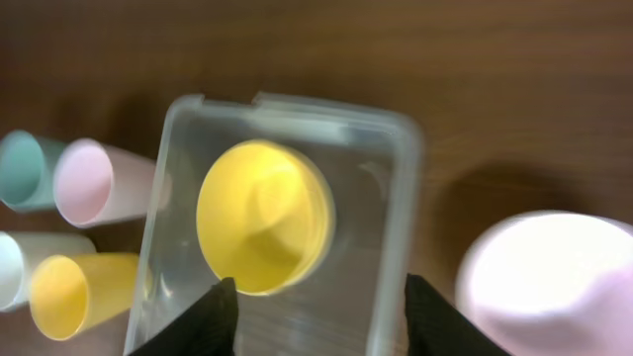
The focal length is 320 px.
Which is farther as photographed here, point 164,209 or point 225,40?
point 225,40

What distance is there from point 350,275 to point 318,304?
4.1cm

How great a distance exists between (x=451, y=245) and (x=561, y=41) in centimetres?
18.3

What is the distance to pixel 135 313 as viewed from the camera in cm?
24.5

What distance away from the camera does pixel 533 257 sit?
24.1cm

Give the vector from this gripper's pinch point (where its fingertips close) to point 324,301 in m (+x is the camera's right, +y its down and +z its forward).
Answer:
(0.011, 0.080, 0.200)

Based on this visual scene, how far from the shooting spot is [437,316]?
69 millimetres

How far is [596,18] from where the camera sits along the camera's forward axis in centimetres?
24.3

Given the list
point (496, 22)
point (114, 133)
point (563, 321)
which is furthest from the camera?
point (114, 133)

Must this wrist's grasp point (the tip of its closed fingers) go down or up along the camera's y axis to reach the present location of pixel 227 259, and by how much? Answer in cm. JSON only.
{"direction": "down", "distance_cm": 3.5}

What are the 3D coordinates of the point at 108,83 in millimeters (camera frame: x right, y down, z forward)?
(-266, -121, 413)

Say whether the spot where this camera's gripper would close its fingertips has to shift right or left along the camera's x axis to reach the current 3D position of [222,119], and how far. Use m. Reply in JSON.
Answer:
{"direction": "left", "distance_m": 0.071}

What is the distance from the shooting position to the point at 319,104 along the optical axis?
311mm

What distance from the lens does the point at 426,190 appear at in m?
0.273

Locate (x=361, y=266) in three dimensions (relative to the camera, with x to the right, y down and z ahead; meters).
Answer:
(0.043, 0.080, 0.286)

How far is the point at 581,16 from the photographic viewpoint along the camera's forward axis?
0.807 ft

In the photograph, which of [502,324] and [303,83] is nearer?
[502,324]

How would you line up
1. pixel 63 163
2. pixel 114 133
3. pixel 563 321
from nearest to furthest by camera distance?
pixel 563 321 < pixel 63 163 < pixel 114 133

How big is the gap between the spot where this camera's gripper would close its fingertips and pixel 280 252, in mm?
189

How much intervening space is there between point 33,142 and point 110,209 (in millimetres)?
133

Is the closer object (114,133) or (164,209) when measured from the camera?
(164,209)

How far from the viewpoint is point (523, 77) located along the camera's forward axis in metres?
0.256

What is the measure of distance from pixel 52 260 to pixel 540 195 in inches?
16.84

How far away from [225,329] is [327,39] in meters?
0.293

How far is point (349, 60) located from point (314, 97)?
4.8 cm

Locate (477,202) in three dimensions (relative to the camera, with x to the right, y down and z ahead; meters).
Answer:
(0.133, 0.021, 0.260)

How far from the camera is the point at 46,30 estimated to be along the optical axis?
1.523 ft
